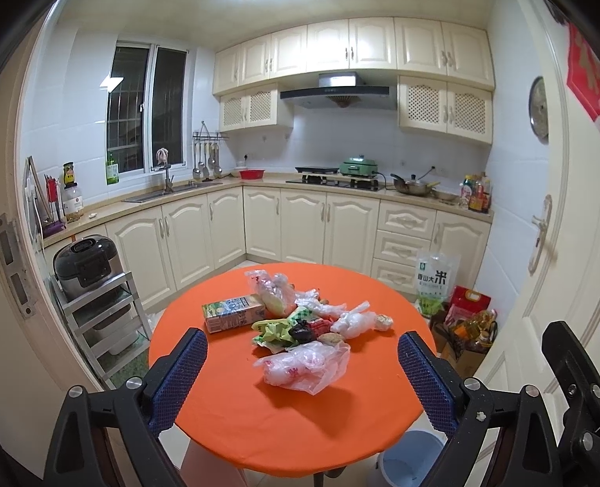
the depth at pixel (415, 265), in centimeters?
around 165.5 centimeters

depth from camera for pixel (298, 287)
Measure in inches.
around 23.4 inches

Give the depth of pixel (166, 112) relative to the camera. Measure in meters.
around 1.904 meters

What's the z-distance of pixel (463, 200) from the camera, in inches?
around 57.3 inches

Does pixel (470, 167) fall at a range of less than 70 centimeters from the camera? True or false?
false

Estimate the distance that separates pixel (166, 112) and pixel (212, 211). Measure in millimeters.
around 1198 millimeters

